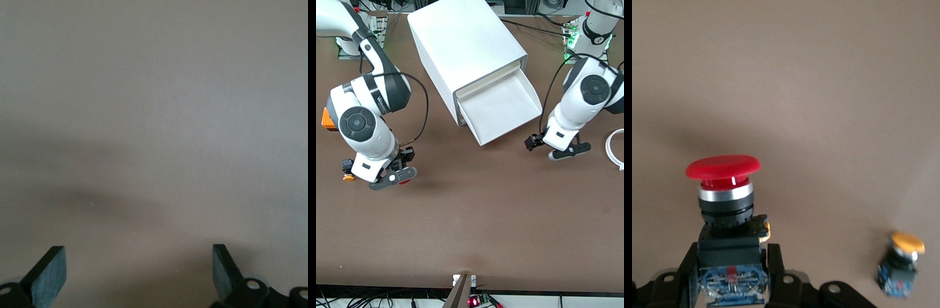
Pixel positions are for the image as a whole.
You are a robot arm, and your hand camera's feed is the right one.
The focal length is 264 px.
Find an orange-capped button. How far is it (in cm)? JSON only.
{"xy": [901, 260], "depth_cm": 33.5}
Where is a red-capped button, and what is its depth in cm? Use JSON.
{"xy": [723, 167], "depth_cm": 13.4}
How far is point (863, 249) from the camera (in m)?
0.353
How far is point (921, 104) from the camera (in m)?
0.315
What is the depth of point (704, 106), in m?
0.308
